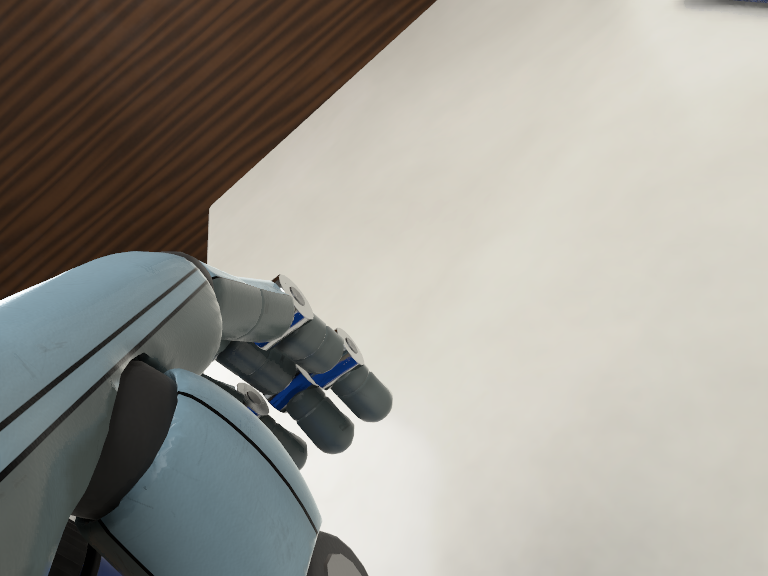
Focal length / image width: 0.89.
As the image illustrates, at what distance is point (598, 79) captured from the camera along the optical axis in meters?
0.580

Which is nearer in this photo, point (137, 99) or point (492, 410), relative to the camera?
point (492, 410)

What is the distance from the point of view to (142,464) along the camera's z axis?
0.099 m

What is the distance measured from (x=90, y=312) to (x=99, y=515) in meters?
0.030

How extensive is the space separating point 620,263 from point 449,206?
0.217 m

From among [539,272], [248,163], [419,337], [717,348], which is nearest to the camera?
[717,348]

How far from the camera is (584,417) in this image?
0.349 meters

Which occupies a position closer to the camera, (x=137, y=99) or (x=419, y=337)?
(x=419, y=337)

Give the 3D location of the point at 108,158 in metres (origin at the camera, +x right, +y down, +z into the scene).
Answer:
(-0.912, -0.429, 2.272)

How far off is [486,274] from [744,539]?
10.35 inches

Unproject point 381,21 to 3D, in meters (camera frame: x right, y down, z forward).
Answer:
(-0.008, -0.882, 2.271)

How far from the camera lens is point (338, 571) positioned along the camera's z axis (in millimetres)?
118

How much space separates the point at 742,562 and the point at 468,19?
82.3 cm

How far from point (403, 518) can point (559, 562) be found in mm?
105

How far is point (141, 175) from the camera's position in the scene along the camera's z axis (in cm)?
231.8

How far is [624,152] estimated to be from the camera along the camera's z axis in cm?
48.3

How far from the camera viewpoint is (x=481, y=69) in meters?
0.774

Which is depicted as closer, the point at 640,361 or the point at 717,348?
the point at 717,348

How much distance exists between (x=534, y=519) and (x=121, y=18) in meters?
2.193

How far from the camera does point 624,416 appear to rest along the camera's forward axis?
334 millimetres

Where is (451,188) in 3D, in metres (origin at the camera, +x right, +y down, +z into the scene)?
(0.061, -0.090, 0.622)

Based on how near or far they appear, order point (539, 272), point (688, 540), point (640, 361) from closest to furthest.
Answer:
point (688, 540) < point (640, 361) < point (539, 272)

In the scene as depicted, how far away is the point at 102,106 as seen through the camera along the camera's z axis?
7.220ft
